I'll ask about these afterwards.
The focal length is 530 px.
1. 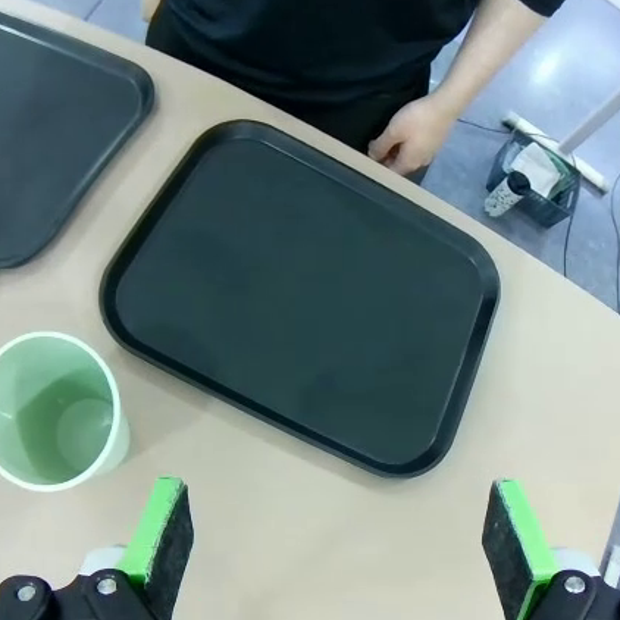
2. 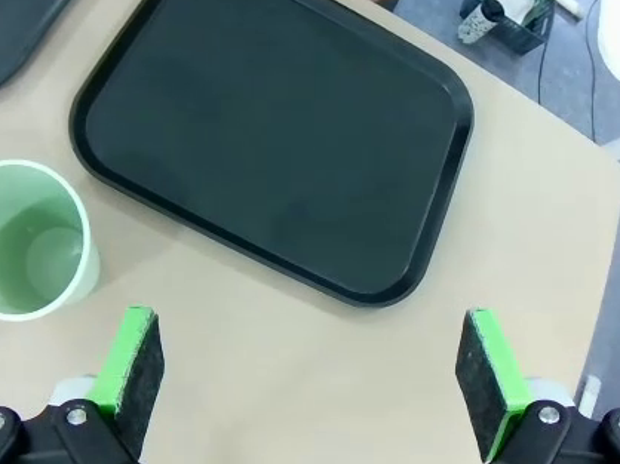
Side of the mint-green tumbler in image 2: left.
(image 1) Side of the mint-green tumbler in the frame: left.
